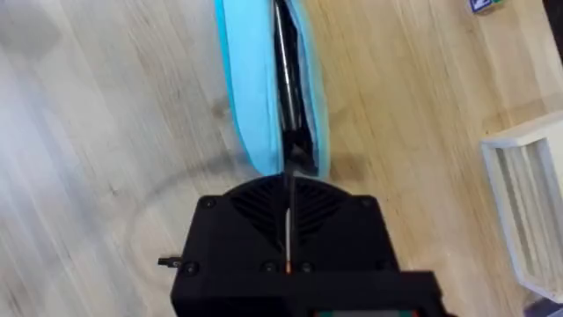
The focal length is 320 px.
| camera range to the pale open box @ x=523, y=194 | 36.2 cm |
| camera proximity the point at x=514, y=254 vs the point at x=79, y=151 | the point at x=79, y=151 |
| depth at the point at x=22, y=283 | 31.2 cm |
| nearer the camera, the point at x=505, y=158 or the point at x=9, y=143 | the point at x=9, y=143 |
